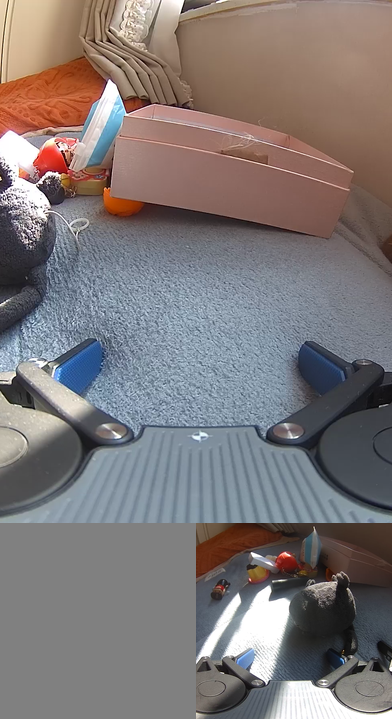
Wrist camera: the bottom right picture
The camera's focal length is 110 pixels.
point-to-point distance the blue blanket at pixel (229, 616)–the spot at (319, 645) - 147 mm
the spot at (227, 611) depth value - 172 mm
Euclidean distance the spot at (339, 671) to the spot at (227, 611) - 190 mm
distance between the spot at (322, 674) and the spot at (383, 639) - 103 mm
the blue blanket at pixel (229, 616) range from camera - 164 mm
